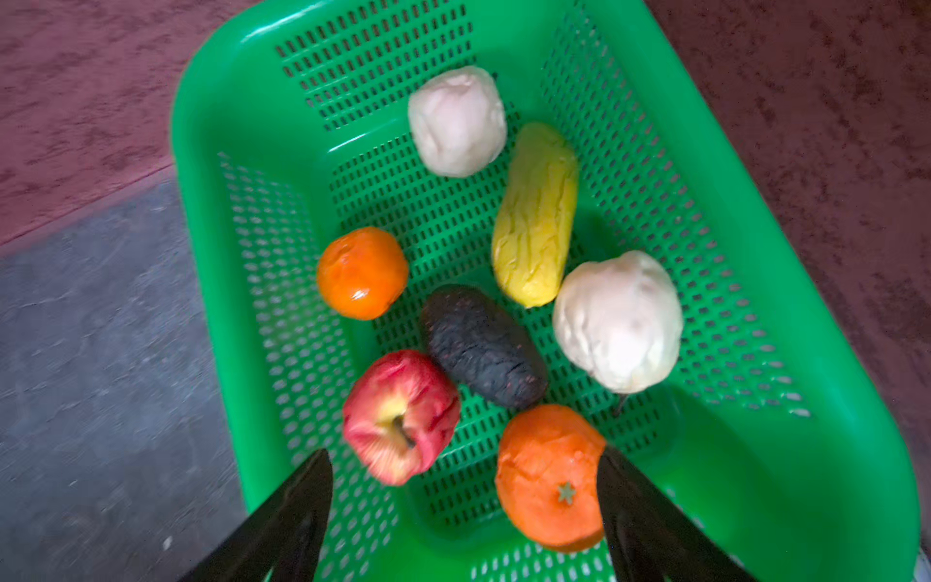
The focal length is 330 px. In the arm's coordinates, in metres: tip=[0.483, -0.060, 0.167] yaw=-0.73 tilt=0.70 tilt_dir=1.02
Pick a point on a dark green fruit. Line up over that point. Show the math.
Dark green fruit: at (480, 346)
Going straight down, the gripper lands at: (486, 405)
Error right in the picture ≈ 0.001 m
Error up in the picture ≈ 0.037 m
Picture right, in the arm's axes = (cos(yaw), sin(yaw)) = (cos(-0.73), sin(-0.73)) = (0.745, -0.667)
Picture up, in the arm's axes = (-sin(yaw), cos(yaw)) = (0.667, 0.745)
Move = error right × picture right + error up × picture up = 0.001 × (0.745, -0.667) + 0.037 × (0.667, 0.745) = (0.025, 0.027) m
Goal = tip + move = (0.483, -0.060) + (0.025, 0.027) = (0.508, -0.033) m
Length of the move = √(0.025² + 0.027²) = 0.037 m
Lined up already (within 0.02 m)? 0.037 ≥ 0.02, so no
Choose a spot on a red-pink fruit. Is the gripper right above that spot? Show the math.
Red-pink fruit: at (402, 407)
Going straight down, the gripper lands at: (486, 405)
Error right in the picture ≈ -0.042 m
Error up in the picture ≈ 0.007 m
Picture right, in the arm's axes = (cos(yaw), sin(yaw)) = (cos(-0.73), sin(-0.73)) = (0.745, -0.667)
Picture up, in the arm's axes = (-sin(yaw), cos(yaw)) = (0.667, 0.745)
Move = error right × picture right + error up × picture up = -0.042 × (0.745, -0.667) + 0.007 × (0.667, 0.745) = (-0.027, 0.033) m
Goal = tip + move = (0.483, -0.060) + (-0.027, 0.033) = (0.456, -0.027) m
Length of the move = √((-0.027)² + 0.033²) = 0.043 m
Lined up (within 0.02 m)? 0.043 ≥ 0.02, so no
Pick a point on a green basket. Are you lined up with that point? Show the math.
Green basket: at (764, 437)
Going straight down, the gripper lands at: (486, 405)
Error right in the picture ≈ 0.144 m
Error up in the picture ≈ -0.008 m
Picture right, in the arm's axes = (cos(yaw), sin(yaw)) = (cos(-0.73), sin(-0.73)) = (0.745, -0.667)
Picture up, in the arm's axes = (-sin(yaw), cos(yaw)) = (0.667, 0.745)
Move = error right × picture right + error up × picture up = 0.144 × (0.745, -0.667) + (-0.008) × (0.667, 0.745) = (0.102, -0.102) m
Goal = tip + move = (0.483, -0.060) + (0.102, -0.102) = (0.585, -0.162) m
Length of the move = √(0.102² + (-0.102)²) = 0.144 m
Lined up (within 0.02 m)? 0.144 ≥ 0.02, so no
